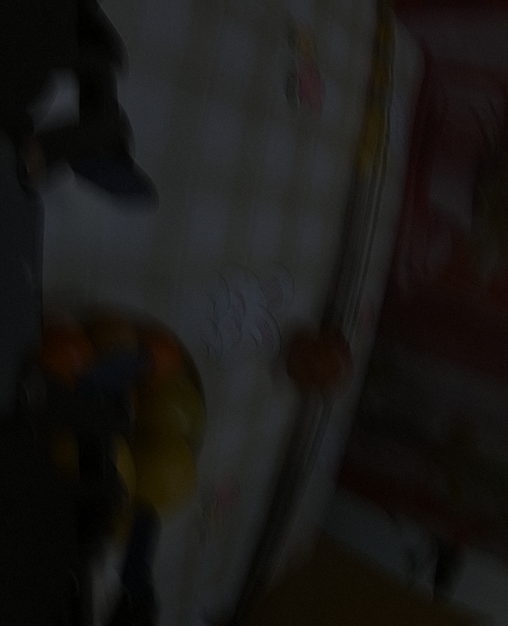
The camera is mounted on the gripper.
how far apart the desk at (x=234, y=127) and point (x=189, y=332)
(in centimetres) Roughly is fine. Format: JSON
{"value_cm": 15}
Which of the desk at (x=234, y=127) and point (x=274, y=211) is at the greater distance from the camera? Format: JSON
{"value": "point (x=274, y=211)"}
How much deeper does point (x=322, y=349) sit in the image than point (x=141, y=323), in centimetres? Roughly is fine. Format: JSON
{"value_cm": 12}
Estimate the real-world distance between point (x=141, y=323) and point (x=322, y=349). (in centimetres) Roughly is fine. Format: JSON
{"value_cm": 17}
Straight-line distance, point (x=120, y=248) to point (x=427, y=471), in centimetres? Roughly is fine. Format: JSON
{"value_cm": 70}
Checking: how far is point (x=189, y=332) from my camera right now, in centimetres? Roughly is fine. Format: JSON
{"value_cm": 27}
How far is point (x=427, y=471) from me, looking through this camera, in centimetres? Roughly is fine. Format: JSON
{"value_cm": 65}
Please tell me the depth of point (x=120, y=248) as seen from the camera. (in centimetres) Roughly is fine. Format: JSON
{"value_cm": 21}
